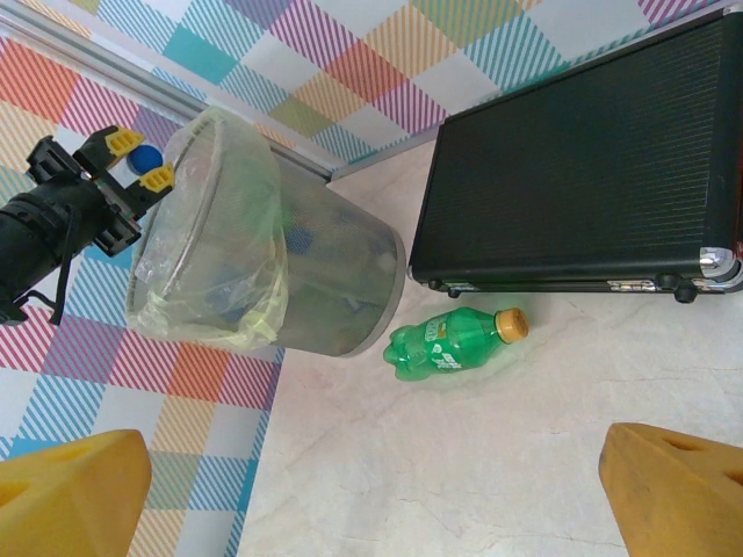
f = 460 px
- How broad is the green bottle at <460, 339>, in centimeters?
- ~5.6 cm.
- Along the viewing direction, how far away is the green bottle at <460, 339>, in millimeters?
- ~437 mm.
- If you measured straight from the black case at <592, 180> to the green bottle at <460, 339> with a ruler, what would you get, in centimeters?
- ~18.0 cm.
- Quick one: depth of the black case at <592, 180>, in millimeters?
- ~368 mm.
